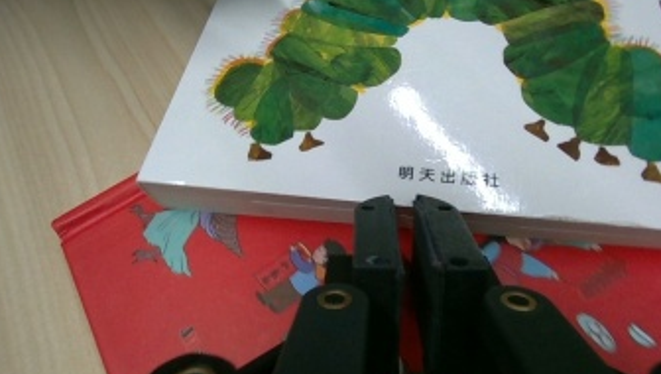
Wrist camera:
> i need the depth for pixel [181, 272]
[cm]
About 11.8 centimetres
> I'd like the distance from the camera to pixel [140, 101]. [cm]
About 16.9 centimetres
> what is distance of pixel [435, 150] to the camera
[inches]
About 3.9 inches
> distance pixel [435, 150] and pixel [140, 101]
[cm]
About 12.2 centimetres
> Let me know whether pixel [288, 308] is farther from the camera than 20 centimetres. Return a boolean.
False
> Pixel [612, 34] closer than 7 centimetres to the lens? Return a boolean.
False
